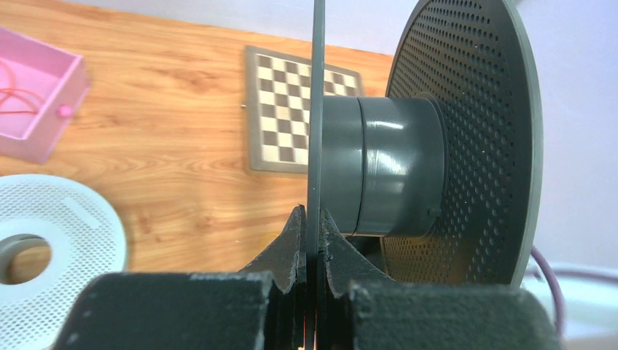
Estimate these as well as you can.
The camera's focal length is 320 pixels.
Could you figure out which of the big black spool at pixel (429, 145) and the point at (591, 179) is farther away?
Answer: the point at (591, 179)
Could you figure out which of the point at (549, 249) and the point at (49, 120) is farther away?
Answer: the point at (549, 249)
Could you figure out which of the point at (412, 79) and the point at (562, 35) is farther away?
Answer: the point at (562, 35)
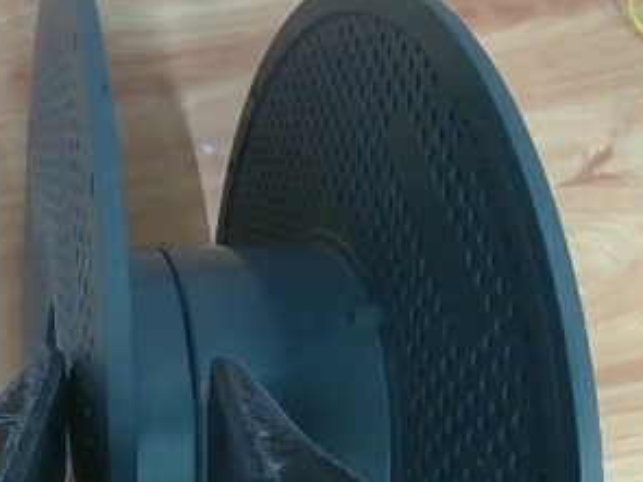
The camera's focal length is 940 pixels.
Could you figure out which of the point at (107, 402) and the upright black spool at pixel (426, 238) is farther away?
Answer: the upright black spool at pixel (426, 238)
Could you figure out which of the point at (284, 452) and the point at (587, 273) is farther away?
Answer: the point at (587, 273)
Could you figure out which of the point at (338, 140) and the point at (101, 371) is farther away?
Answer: the point at (338, 140)
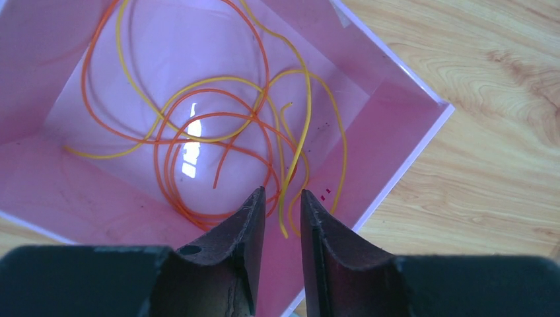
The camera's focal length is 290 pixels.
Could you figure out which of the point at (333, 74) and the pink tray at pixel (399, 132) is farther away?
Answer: the point at (333, 74)
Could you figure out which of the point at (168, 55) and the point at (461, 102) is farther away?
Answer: the point at (461, 102)
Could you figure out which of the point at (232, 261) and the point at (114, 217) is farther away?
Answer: the point at (114, 217)
